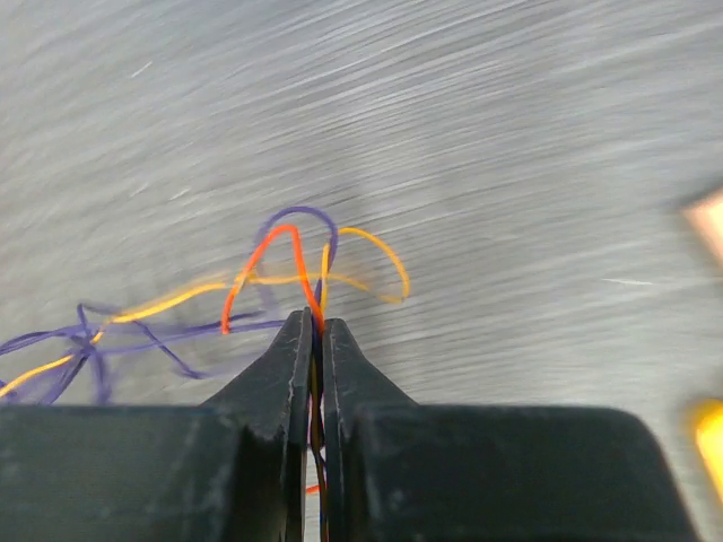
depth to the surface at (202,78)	8.7 inches
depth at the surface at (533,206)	7.7 inches
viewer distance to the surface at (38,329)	9.2 inches
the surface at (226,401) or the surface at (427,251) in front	The surface at (226,401)
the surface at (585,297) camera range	7.6 inches
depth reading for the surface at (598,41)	7.6 inches
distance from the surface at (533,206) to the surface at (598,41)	2.6 inches
